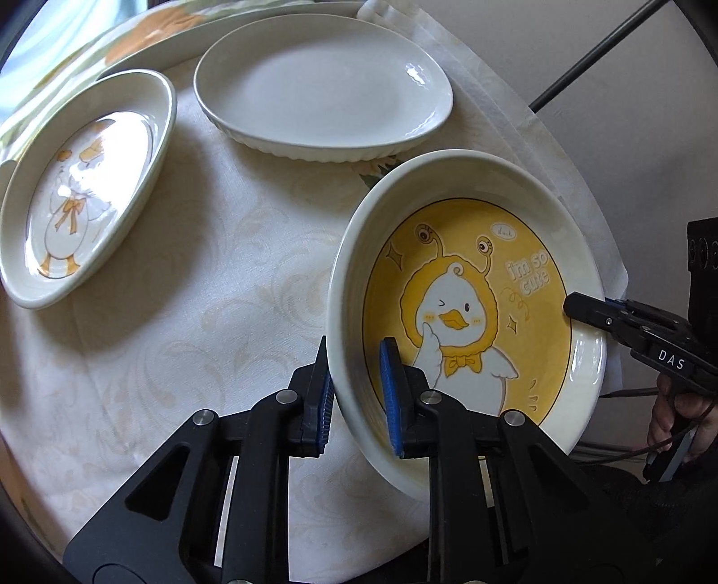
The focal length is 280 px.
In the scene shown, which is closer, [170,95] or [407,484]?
[407,484]

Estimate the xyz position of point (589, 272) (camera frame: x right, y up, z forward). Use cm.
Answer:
(16.9, 0.3, 14.9)

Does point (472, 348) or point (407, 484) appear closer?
point (407, 484)

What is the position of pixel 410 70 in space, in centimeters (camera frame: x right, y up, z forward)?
(4.5, 17.9, 18.9)

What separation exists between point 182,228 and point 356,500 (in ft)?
0.568

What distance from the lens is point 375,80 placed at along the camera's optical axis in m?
0.187

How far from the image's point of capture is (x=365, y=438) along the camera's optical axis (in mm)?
87

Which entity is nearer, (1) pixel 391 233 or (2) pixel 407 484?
(2) pixel 407 484

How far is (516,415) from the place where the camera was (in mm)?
66

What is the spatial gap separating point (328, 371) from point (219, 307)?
6.6 centimetres

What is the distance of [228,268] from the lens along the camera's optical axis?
0.418ft

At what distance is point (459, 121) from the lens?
0.205 metres

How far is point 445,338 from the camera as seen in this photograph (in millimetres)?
135

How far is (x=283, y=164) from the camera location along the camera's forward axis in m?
0.149

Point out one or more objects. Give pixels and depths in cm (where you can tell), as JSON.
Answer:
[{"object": "plain white plate", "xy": [323, 95], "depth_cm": 17.0}, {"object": "white duck plate", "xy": [85, 189]}, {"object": "yellow duck plate", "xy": [467, 288], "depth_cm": 14.4}]

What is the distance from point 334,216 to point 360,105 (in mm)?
97

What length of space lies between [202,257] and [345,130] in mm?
120

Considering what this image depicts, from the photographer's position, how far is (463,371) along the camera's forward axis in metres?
0.131
